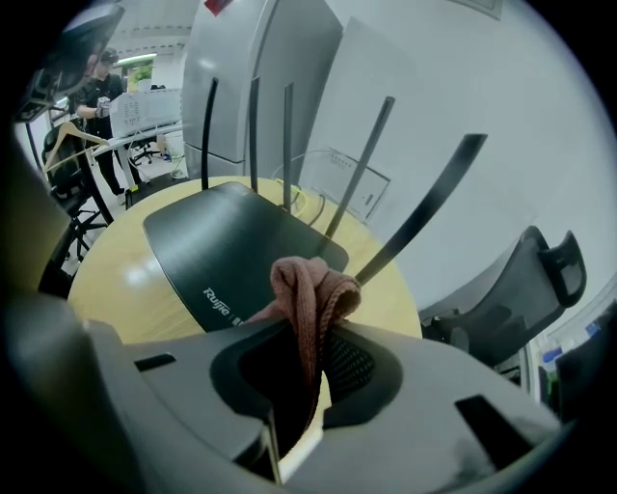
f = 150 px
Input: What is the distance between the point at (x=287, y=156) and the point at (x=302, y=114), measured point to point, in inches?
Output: 27.4
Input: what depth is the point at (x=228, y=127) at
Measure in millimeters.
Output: 399
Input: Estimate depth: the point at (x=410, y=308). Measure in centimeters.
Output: 23.2
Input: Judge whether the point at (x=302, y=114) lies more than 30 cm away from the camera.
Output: Yes
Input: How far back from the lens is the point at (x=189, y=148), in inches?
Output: 22.2
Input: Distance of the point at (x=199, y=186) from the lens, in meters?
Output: 0.283
